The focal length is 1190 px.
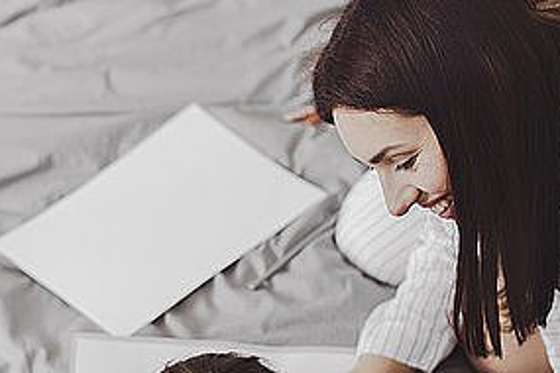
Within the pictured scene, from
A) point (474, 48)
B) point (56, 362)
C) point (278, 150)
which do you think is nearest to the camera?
point (474, 48)

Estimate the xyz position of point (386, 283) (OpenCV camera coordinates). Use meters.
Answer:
(0.12, 0.11, 1.34)

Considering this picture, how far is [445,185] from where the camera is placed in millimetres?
1063

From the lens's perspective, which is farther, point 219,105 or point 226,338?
point 219,105

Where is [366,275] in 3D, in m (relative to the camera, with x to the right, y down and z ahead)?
(0.10, 0.10, 1.35)

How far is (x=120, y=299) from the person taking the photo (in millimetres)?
1301

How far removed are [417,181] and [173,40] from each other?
1.99 ft

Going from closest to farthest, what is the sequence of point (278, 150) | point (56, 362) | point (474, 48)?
point (474, 48) < point (56, 362) < point (278, 150)

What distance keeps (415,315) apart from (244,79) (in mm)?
456

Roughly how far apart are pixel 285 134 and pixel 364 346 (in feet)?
1.16

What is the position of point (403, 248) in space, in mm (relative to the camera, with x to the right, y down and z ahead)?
(136, 69, 1317)

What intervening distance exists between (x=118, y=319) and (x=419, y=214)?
0.35 metres

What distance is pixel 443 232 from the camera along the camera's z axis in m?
1.29

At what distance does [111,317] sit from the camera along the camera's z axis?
4.20ft

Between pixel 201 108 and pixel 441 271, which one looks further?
pixel 201 108

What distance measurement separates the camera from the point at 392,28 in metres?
1.01

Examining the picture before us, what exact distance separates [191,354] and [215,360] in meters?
0.32

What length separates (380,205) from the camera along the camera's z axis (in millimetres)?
1324

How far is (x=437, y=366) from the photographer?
125 cm

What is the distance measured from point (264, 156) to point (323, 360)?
32 cm

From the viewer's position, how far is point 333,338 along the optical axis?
1285 millimetres

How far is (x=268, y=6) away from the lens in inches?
64.2

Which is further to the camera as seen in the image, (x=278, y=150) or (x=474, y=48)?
(x=278, y=150)
